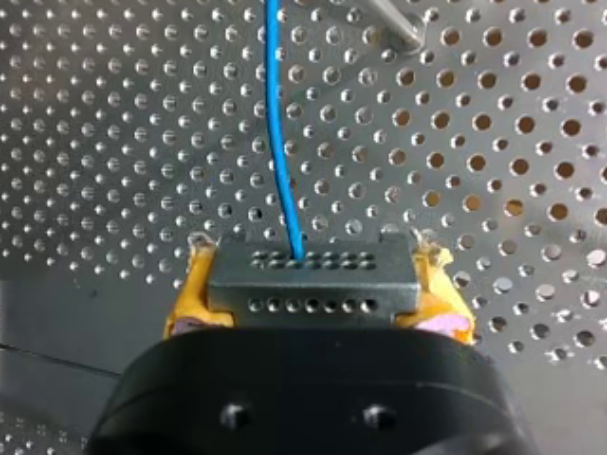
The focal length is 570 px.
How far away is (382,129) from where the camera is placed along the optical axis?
0.299m

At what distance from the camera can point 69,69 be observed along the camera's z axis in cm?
36.3

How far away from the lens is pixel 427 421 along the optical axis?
0.071 m

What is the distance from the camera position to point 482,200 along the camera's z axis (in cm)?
28.6

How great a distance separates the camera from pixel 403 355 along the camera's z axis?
0.271 ft

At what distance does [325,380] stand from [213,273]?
0.148 ft

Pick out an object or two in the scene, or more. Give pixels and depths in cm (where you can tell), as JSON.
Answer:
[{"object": "counter", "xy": [575, 190], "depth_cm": 27.0}, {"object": "blue cable", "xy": [275, 122]}, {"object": "connector", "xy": [310, 285], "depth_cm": 11.1}]

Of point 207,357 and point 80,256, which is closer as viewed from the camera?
point 207,357

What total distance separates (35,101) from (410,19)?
247 mm

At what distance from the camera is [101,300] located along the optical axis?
37.9 cm

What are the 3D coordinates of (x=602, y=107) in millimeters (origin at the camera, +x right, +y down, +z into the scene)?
(139, -56, 265)

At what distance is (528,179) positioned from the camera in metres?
0.276

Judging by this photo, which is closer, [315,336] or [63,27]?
[315,336]

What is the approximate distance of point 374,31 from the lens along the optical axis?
0.294 m

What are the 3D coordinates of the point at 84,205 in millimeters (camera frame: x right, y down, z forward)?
(-143, -14, 374)

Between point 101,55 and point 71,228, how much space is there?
0.113m

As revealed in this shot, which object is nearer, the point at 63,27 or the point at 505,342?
the point at 505,342

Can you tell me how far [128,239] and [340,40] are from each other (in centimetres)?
18.1
